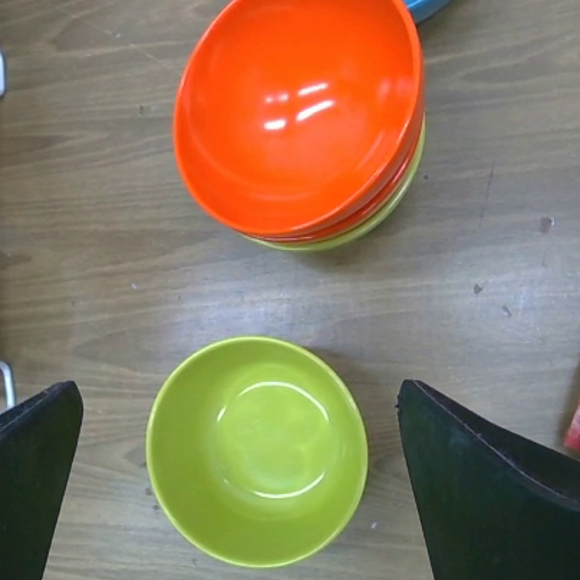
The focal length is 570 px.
Planning a pinch grasp on the lime-green bowl at pixel column 257, row 441: how wide is it? Report lengths in centimetres. Round it. Use a full sentence.

The estimated width of the lime-green bowl at pixel column 257, row 441 is 11cm.

Estimate the camera's range to the top red-orange bowl at pixel column 299, row 99. Report lengths in centimetres. Round it. Use a full sentence.

The top red-orange bowl at pixel column 299, row 99 sits 25cm from the camera.

Compute the depth of the lime-green bowl at pixel column 257, row 441 in camera coordinates. Report lengths in centimetres. Round it. Use a full sentence.

Looking through the camera, the lime-green bowl at pixel column 257, row 441 is about 32cm away.

